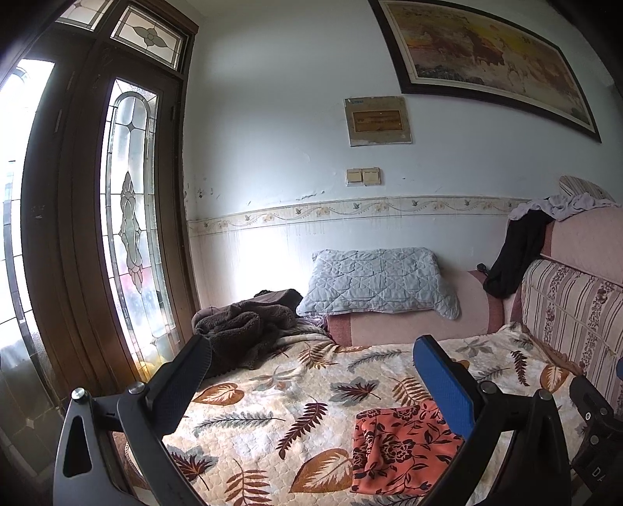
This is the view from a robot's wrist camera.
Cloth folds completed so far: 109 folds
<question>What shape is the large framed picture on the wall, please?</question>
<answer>A long rectangle</answer>
<question>Identify whichever of the surface at (x=412, y=149) and the leaf-patterned sofa cover @ (x=273, y=413) lies farther from the camera.</question>
<answer>the surface at (x=412, y=149)</answer>
<question>Report the point-to-point distance between the grey quilted pillow @ (x=378, y=280) and the leaf-patterned sofa cover @ (x=273, y=413).</question>
<answer>61.1 cm</answer>
<question>What depth would a depth sensor at the camera report for the surface at (x=197, y=107)?</question>
<answer>118.4 cm</answer>
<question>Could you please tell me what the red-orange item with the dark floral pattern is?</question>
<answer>It is a folded piece of cloth.</answer>
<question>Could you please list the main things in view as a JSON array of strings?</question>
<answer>["door with decorative glass", "framed picture", "wall switches", "quilted pillow", "leaf-print cover", "folded patterned cloth", "dark crumpled fabric", "striped cushion", "gripper jaws"]</answer>
<question>camera to the grey quilted pillow @ (x=378, y=280) distance pls</question>
<answer>90.6 cm</answer>
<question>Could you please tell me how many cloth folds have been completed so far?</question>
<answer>109 folds</answer>
